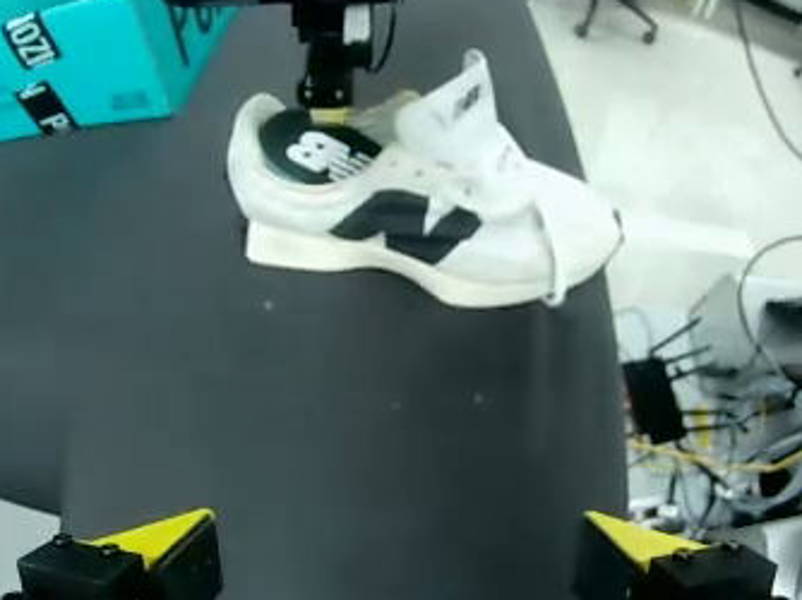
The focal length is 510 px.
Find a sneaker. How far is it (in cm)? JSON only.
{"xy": [419, 193], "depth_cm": 31.0}
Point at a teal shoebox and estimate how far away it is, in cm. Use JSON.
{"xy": [56, 56], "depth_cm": 35.6}
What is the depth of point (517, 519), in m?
0.305
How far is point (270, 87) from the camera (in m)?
0.475
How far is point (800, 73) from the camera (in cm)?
201.4
